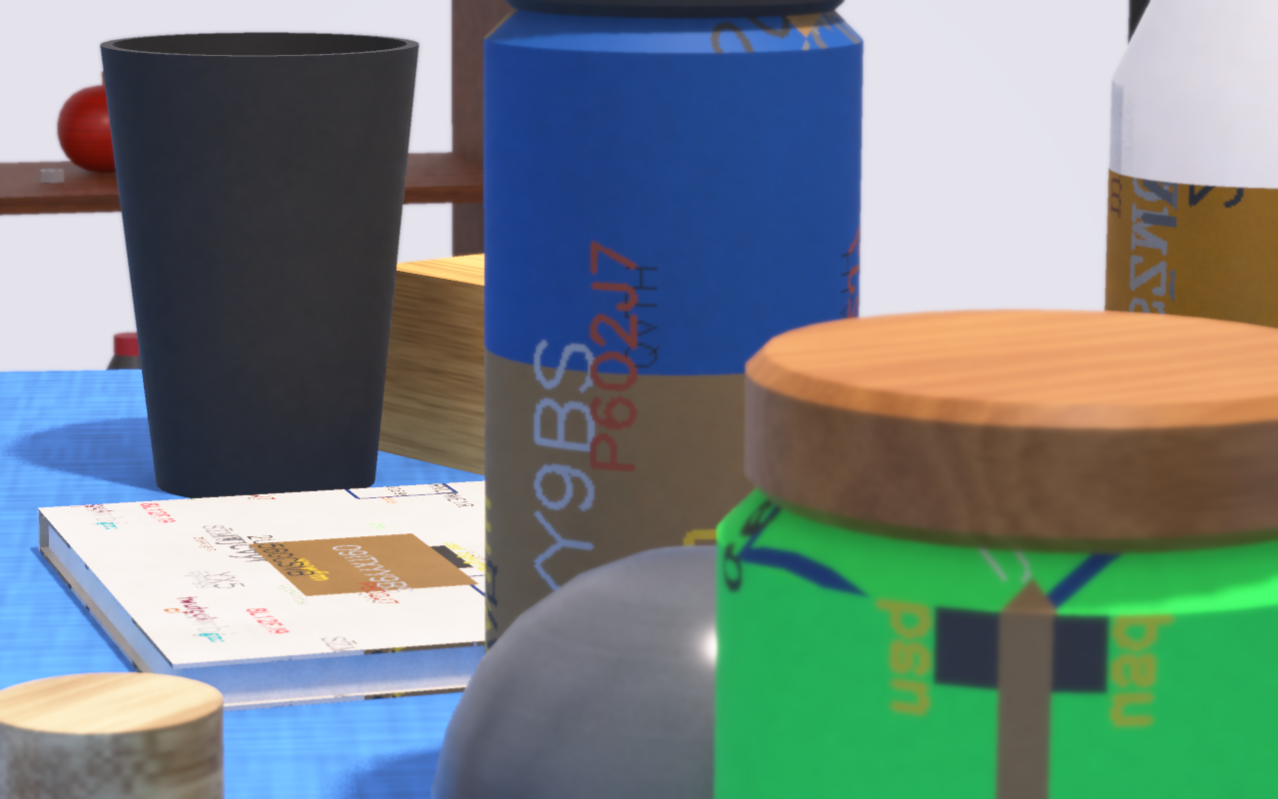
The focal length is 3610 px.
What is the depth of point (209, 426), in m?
0.866
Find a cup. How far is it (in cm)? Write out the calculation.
Location: (262, 249)
Edges: (129, 269), (397, 253)
Size in pixels = √((397 − 129)² + (269 − 253)²) = 268 px
True size ≈ 6.5 cm
Depth = focal length × true size ÷ size in pixels = 3610 × 6.5 ÷ 268 = 87.6 cm
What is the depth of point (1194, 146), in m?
0.650
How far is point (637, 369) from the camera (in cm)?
56.4
